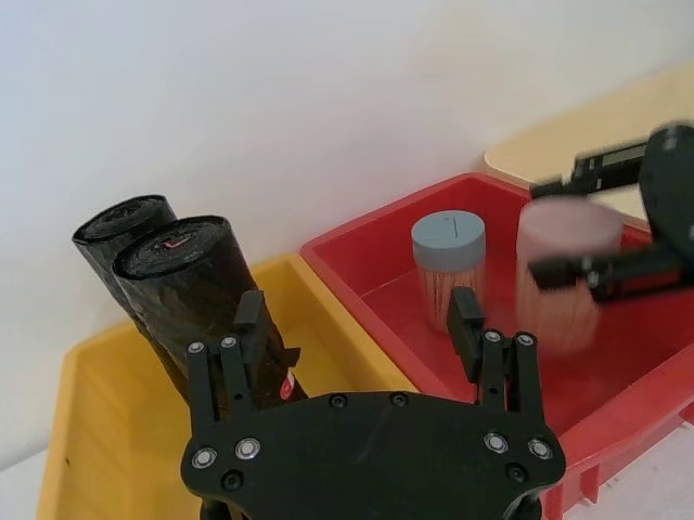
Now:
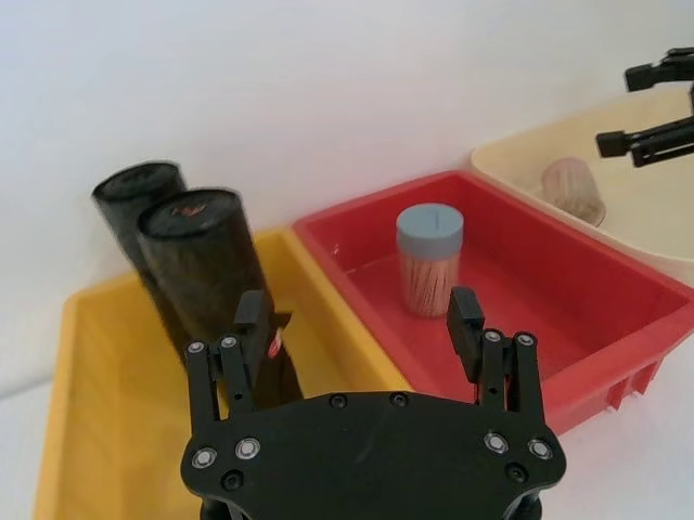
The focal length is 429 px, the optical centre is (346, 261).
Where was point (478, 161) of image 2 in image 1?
[493, 160]
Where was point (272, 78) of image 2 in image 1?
[262, 97]
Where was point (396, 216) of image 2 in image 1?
[410, 228]
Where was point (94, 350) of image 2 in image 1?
[98, 406]
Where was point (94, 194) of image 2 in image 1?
[74, 238]
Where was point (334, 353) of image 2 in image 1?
[357, 386]
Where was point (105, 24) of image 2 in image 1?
[79, 58]
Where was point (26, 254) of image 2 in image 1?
[19, 308]
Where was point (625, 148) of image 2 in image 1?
moved
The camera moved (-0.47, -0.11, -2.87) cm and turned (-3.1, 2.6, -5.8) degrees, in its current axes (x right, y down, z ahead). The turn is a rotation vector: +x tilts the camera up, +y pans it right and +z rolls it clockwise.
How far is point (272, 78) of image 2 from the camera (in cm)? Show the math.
Match in image 1: (262, 97)
Lens distortion: small
With the camera's turn undone = (262, 97) rotated by (3.1, -2.6, 5.8) degrees = (258, 59)
Parallax in y = 59 - 78 = -19 px
Pixels from centre = 59 - 261 = -202 px
Depth = (focal length * move down - pixels from centre * move ahead) / parallax = (429 * (-0.11) - (-202) * (-2.87)) / (-19) = (-47.19 - 579.74) / (-19) = -626.93 / (-19) = 33.0 cm
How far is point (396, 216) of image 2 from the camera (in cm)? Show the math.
Match in image 1: (410, 228)
Lens distortion: small
With the camera's turn undone = (410, 228) rotated by (3.1, -2.6, 5.8) degrees = (395, 210)
Parallax in y = 210 - 216 = -6 px, too small to triangulate
Estimated depth ≈ 41.6 cm
